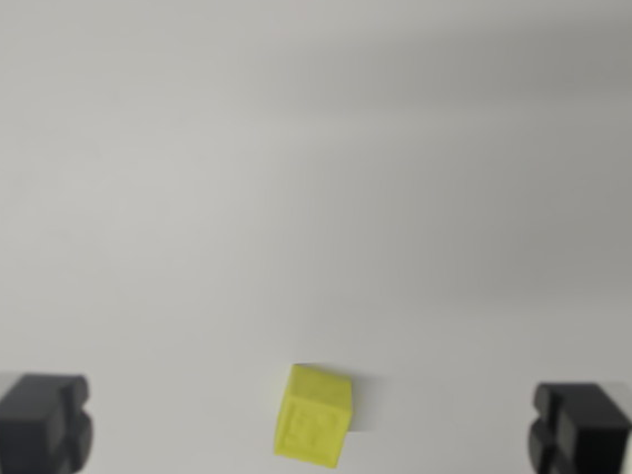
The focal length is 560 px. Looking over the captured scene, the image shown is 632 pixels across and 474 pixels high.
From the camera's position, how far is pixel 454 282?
0.480 metres

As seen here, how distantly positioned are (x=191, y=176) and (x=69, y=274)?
0.455 feet

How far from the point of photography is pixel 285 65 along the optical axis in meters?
0.446

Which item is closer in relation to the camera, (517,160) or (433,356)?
(517,160)

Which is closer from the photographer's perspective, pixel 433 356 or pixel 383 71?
pixel 383 71

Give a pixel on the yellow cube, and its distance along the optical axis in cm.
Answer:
(314, 416), 45.4 cm

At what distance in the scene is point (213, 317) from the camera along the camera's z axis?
0.493 meters

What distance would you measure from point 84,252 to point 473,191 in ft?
1.088

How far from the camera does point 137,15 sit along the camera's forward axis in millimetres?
442

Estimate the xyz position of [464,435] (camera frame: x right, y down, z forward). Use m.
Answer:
(0.134, 0.180, 0.510)

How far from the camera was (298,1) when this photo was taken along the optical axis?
1.431ft

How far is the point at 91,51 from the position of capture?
0.448 metres

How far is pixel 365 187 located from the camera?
465 millimetres

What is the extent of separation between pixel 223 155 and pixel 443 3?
0.679ft

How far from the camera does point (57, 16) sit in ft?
1.455

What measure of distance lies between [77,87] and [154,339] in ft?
0.723

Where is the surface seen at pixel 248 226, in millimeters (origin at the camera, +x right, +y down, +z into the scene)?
(-57, -9, 474)
